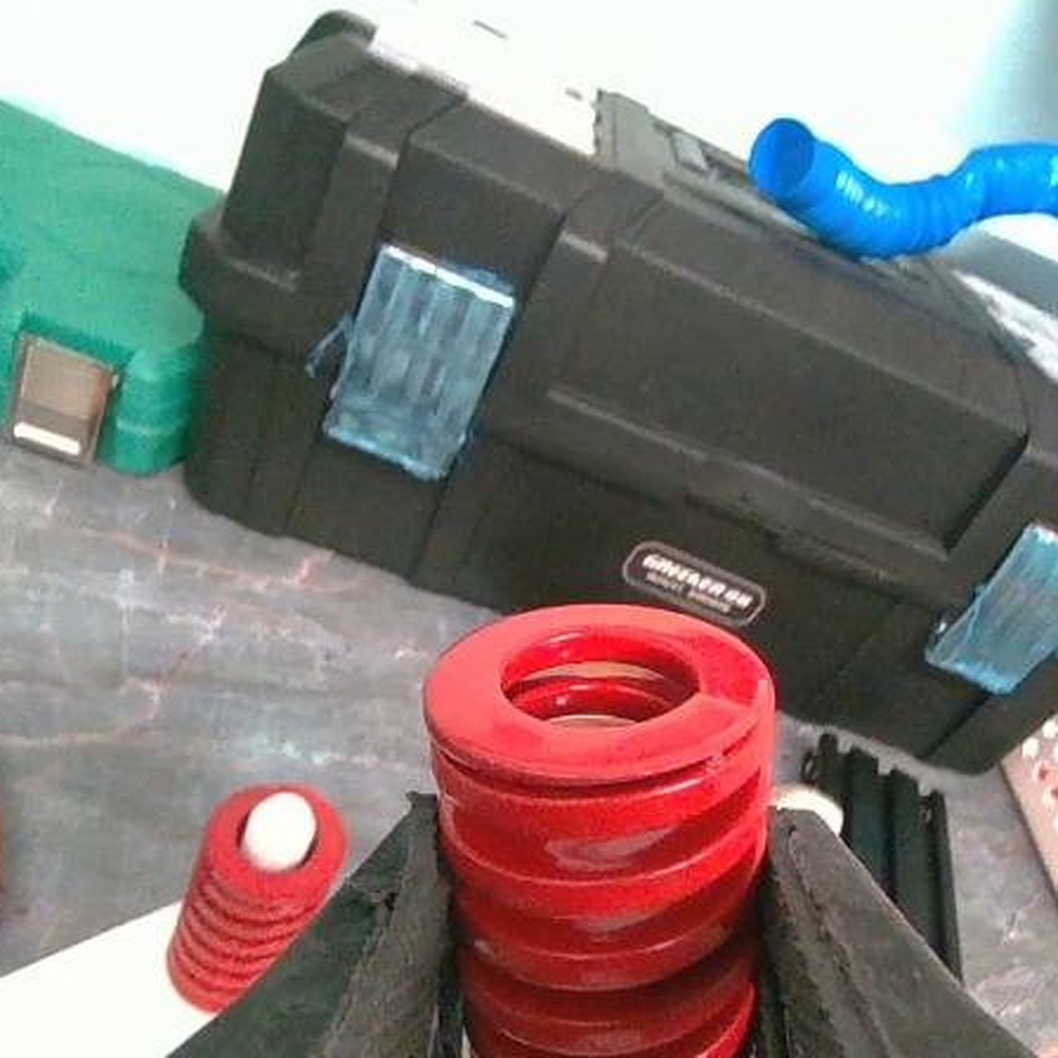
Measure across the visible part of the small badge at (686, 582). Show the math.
Real span ~ 6.3 cm
Edge pixels: (629, 557), (759, 614)
Span in the image = sqrt((759 - 629)**2 + (614 - 557)**2) = 142 px
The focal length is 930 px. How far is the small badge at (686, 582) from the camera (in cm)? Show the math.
Depth = focal length * real span / span in the image = 930 * 6.3 / 142 = 41.3 cm
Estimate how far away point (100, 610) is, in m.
0.316
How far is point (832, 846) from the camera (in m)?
0.085
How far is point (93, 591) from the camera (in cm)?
32.1
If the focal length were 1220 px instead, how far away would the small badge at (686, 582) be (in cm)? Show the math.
Depth = focal length * real span / span in the image = 1220 * 6.3 / 142 = 54.1 cm
